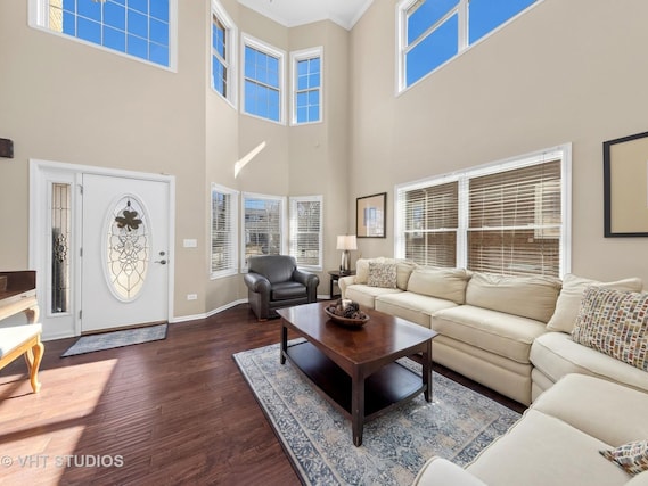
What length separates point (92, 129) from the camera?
11.0 ft

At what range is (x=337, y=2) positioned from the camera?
16.3 feet

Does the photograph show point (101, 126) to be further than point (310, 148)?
No

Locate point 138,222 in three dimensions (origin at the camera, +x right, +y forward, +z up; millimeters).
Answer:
(-2529, 3642, 280)

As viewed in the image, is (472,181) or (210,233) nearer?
(472,181)

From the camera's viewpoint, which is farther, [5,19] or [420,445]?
[5,19]

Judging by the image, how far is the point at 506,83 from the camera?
299 centimetres

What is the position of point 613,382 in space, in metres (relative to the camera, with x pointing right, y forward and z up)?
(1.60, 1.46, -0.78)

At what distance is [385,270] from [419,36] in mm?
3672

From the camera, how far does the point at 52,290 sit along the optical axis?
10.6 feet

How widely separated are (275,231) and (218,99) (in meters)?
2.51

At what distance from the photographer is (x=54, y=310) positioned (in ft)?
10.6

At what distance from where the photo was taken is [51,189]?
3.19 m

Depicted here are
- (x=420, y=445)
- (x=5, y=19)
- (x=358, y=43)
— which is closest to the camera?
(x=420, y=445)

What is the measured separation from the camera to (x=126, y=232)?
3.59 m

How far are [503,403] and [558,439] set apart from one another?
1.21 metres

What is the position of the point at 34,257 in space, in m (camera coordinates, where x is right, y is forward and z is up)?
(-3.33, 3.09, -0.17)

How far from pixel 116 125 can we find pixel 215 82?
1.77 meters

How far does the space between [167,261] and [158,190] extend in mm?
1007

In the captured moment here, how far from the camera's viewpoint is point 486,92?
10.4 feet

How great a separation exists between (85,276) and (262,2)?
5.40 metres

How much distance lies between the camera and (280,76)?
18.1 ft

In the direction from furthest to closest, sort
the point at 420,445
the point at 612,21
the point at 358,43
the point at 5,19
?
the point at 358,43, the point at 5,19, the point at 612,21, the point at 420,445
